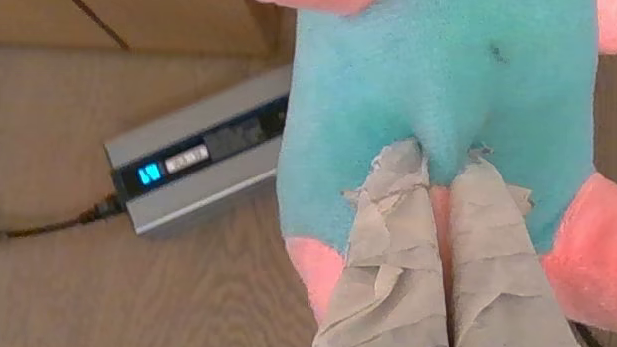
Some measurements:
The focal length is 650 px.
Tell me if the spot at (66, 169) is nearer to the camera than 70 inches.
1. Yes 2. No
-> 1
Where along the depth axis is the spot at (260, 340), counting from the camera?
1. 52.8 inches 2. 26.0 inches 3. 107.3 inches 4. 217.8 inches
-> 2
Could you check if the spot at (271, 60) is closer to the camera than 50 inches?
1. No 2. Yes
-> 2
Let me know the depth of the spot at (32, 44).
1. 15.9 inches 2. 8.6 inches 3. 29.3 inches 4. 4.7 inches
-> 3
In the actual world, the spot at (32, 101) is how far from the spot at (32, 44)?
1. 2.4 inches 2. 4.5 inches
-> 1
